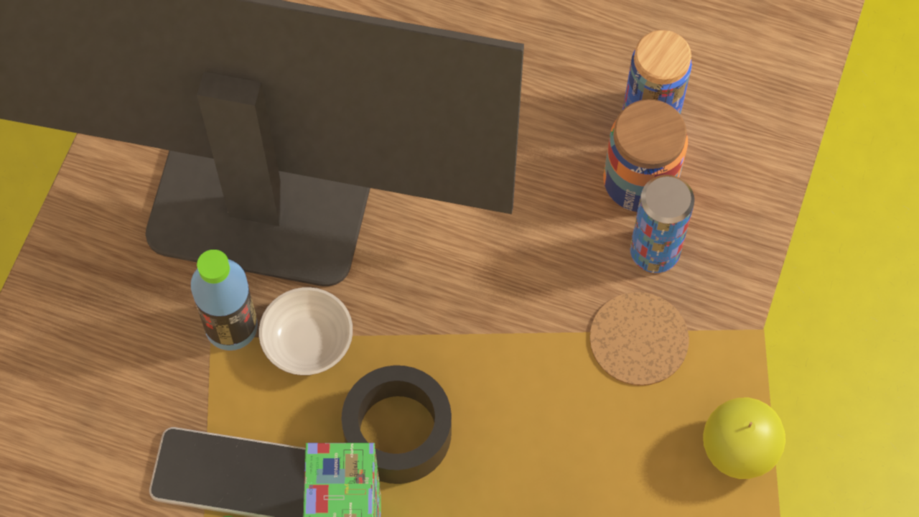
The distance between the lens and the coaster near (639, 339) is 1.9 metres.
The can near (661, 223) appears at a camera distance of 1.9 metres.
The can near (661, 223) lies at a distance from the monitor near (271, 116) of about 0.4 metres.
The real-world distance between the coaster near (639, 339) and the spot at pixel (271, 124) is approximately 0.4 metres.
From where the picture was taken, the jar near (659, 70) is about 1.9 metres away.
The z-distance from the camera to the monitor near (271, 116) is 1.8 metres.
The spot at pixel (509, 174) has a depth from the camera of 1.8 metres.
Judging by eye, the spot at pixel (232, 181) is 1.9 metres from the camera.
